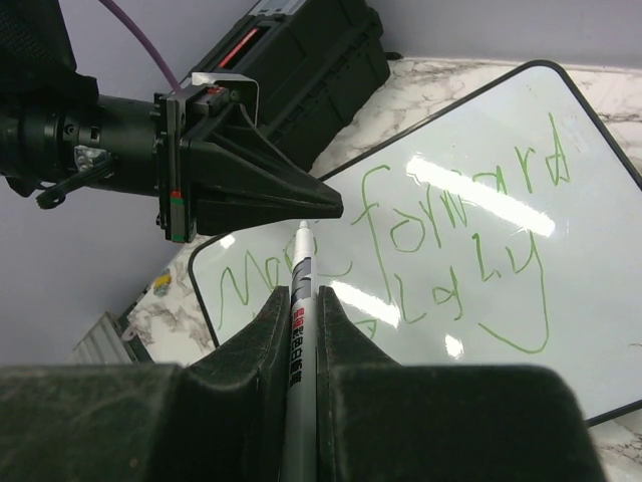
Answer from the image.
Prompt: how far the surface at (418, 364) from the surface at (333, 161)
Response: approx. 42.3 centimetres

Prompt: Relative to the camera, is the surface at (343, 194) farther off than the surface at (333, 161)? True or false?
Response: false

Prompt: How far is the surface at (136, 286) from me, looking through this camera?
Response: approx. 79.0 centimetres

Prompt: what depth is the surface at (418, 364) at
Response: approx. 35.4 centimetres

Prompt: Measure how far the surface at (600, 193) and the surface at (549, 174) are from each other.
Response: approx. 4.3 centimetres

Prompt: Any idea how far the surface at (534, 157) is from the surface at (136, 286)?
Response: approx. 73.5 centimetres

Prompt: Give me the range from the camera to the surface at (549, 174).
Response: approx. 34.4 centimetres

